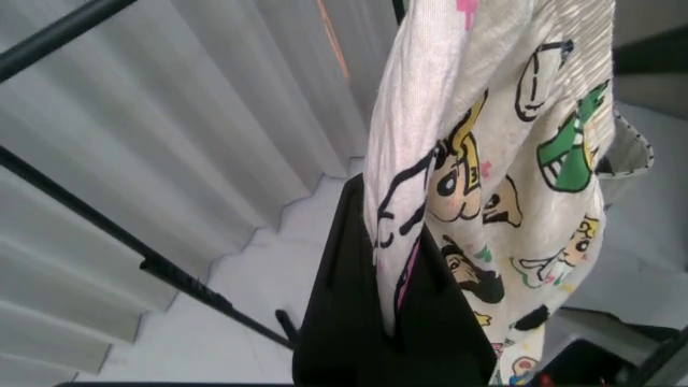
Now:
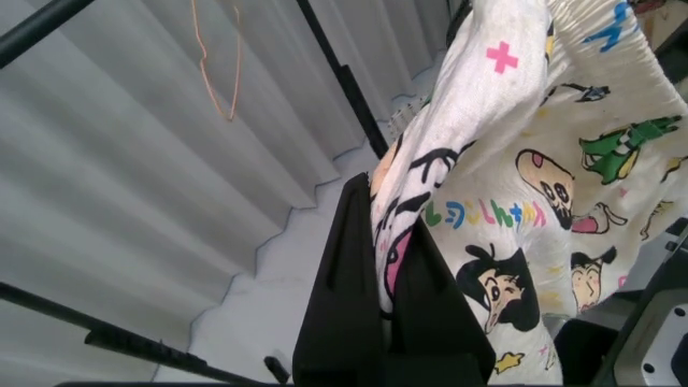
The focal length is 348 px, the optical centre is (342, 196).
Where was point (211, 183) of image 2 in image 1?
[254, 137]
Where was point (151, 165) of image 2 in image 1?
[202, 109]
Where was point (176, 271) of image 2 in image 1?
[207, 213]
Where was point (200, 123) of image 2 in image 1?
[255, 77]
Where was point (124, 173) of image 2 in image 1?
[177, 113]
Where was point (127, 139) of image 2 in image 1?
[185, 81]
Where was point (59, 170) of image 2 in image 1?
[120, 100]
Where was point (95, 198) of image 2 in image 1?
[147, 132]
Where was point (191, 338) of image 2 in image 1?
[210, 276]
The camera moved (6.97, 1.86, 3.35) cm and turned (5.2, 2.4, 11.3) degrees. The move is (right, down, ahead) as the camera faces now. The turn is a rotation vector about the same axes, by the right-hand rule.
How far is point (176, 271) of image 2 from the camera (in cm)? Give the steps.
In image 1: (207, 213)
Lens distortion: small
Without the rotation = (207, 213) rotated by (-5.2, -2.4, -11.3) degrees = (198, 274)
Parallax in x = 198 − 176 = 22 px
Pixels from centre = 198 − 342 = -144 px
Depth = (focal length × move right − pixels from centre × move ahead) / parallax = (348 × 6.97 − (-144) × 3.35) / 22 = (2425.56 − (-482.4)) / 22 = 2907.96 / 22 = 132.2 cm
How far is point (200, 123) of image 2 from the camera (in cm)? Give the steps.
In image 1: (255, 77)
Lens distortion: small
Without the rotation = (255, 77) rotated by (-5.2, -2.4, -11.3) degrees = (223, 130)
Parallax in x = 223 − 200 = 23 px
Pixels from centre = 223 − 342 = -119 px
Depth = (focal length × move right − pixels from centre × move ahead) / parallax = (348 × 6.97 − (-119) × 3.35) / 23 = (2425.56 − (-398.65)) / 23 = 2824.21 / 23 = 122.8 cm
